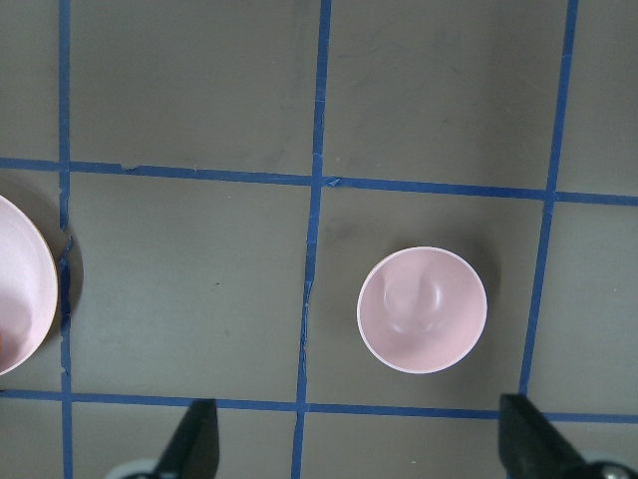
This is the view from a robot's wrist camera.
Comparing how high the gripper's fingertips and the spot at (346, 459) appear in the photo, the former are higher.
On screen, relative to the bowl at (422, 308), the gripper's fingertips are lower.
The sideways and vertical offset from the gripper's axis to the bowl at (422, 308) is 89 millimeters to the right and 44 millimeters down.
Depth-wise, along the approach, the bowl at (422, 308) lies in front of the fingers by 312 millimeters.
